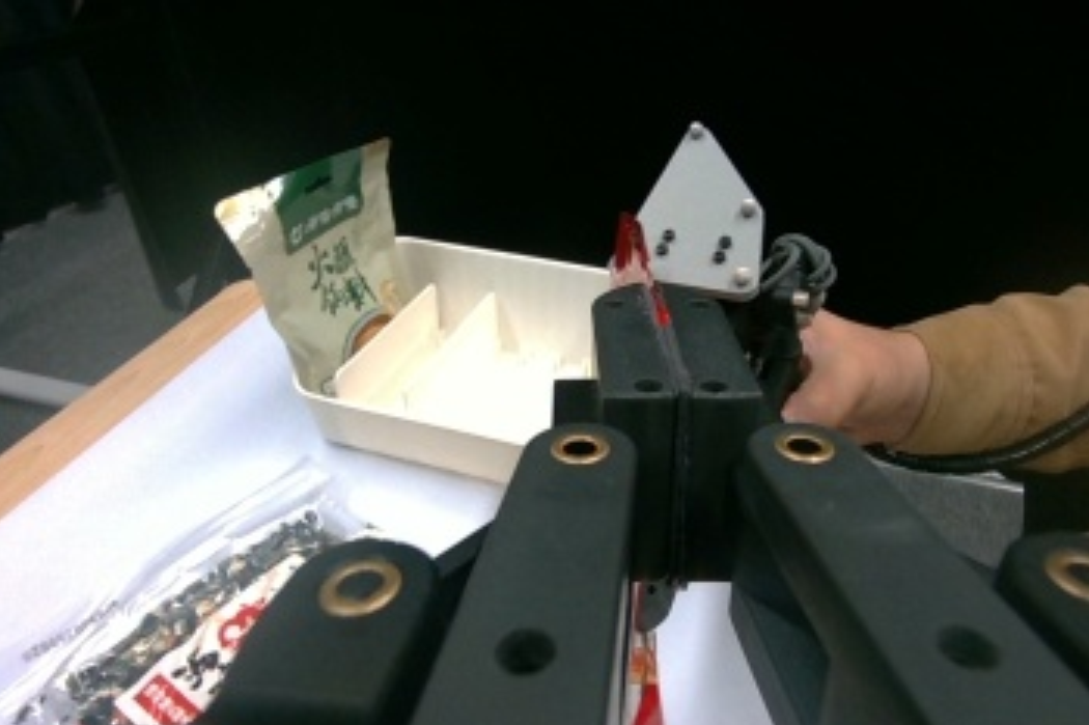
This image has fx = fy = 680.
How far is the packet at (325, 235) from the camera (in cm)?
44.6
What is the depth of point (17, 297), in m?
1.81
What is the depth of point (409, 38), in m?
0.88
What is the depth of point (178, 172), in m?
1.32
